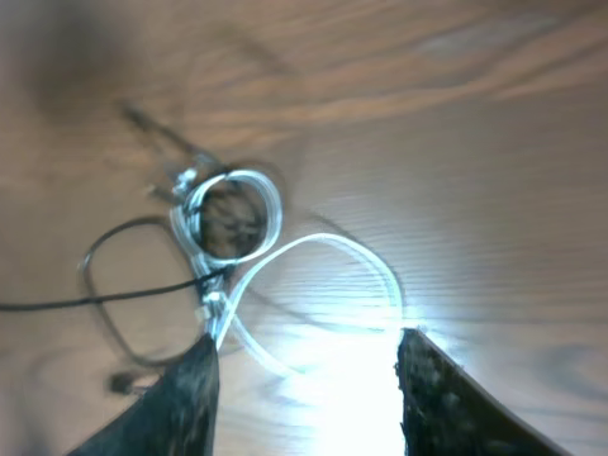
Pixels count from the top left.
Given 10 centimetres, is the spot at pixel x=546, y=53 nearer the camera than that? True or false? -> False.
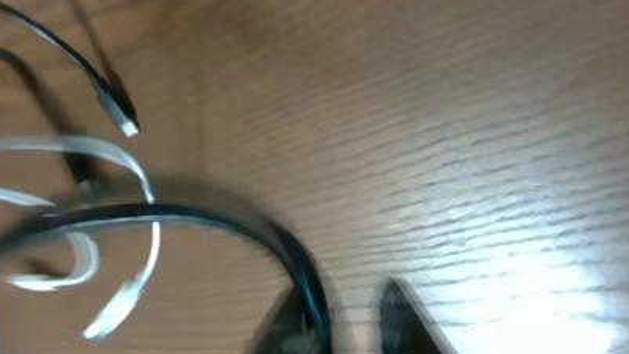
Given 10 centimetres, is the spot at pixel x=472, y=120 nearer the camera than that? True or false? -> False.
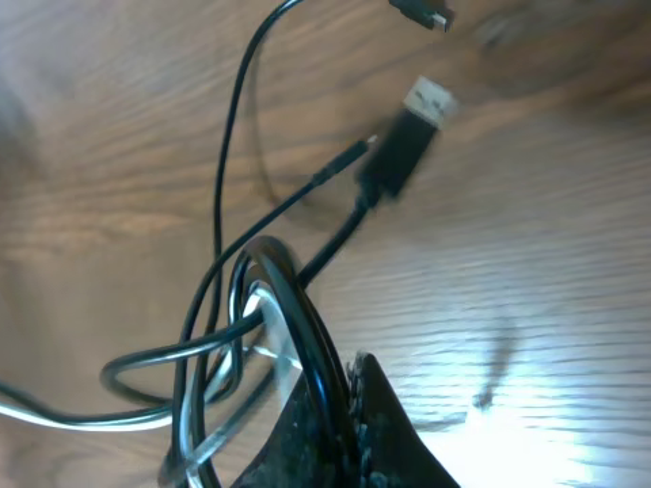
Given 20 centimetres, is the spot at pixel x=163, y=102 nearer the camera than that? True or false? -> False.
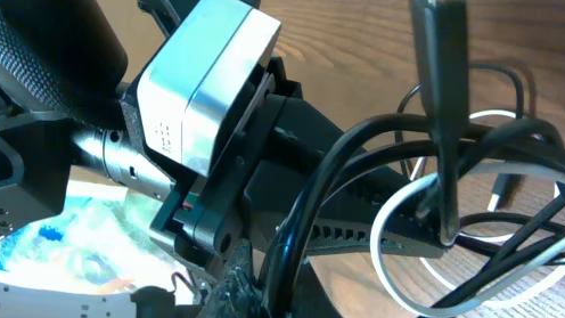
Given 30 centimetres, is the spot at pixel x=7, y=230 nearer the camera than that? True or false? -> True.
